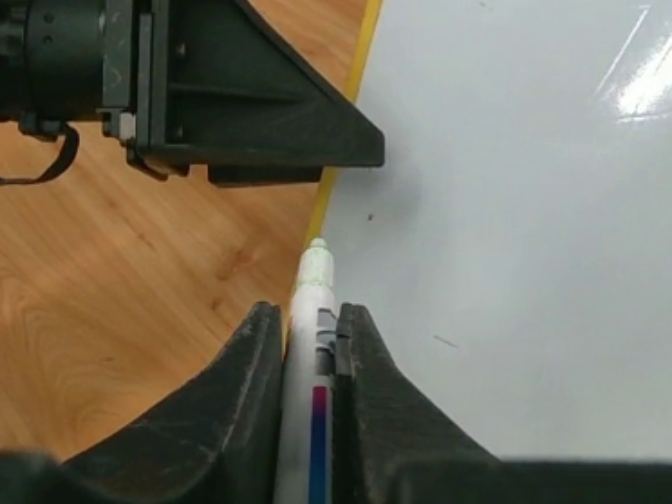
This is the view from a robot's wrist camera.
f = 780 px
pixel 206,8 depth estimate: 0.27 metres
pixel 329,132 / pixel 154,158 distance: 0.06 metres
pixel 562,181 depth: 0.28 metres
